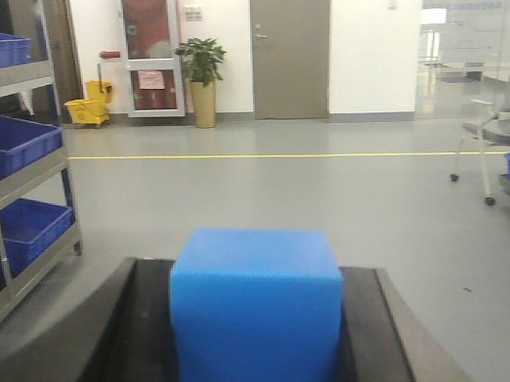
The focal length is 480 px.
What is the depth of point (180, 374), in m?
0.09
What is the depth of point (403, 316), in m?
0.09
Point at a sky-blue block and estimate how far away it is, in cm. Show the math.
Location: (256, 293)
Opposite edges: (173, 326), (338, 330)
Apparent size = sqrt((338 - 173)^2 + (330 - 326)^2) = 165 px
Actual size ≈ 3.1 cm
Depth = focal length * actual size / apparent size = 480 * 3.1 / 165 = 9.0 cm
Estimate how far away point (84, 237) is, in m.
2.70
